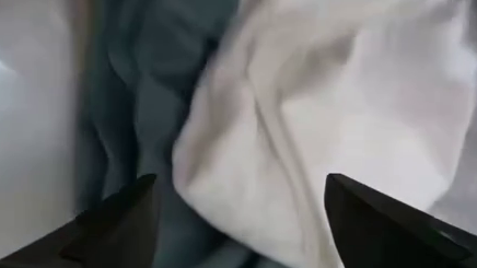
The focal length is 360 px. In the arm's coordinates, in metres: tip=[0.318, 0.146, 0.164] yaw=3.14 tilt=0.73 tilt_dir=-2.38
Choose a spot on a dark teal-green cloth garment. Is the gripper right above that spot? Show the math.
Dark teal-green cloth garment: pixel (123, 141)
Where the gripper would land: (96, 184)
Offset right in the picture ≈ 0.009 m
Offset up in the picture ≈ 0.028 m
Picture right, in the arm's axes = (cos(yaw), sin(yaw)) = (cos(3.14), sin(3.14)) = (-1.000, 0.002)
Picture up, in the arm's axes = (-sin(yaw), cos(yaw)) = (-0.002, -1.000)
Move = offset right × picture right + offset up × picture up = 0.009 × (-1.000, 0.002) + 0.028 × (-0.002, -1.000) = (-0.009, -0.028) m
New position = tip + move = (0.318, 0.146) + (-0.009, -0.028) = (0.309, 0.118) m
Distance to move = √((-0.009)² + (-0.028)²) = 0.029 m
Lined up (within 0.02 m)? 0.029 ≥ 0.02, so no
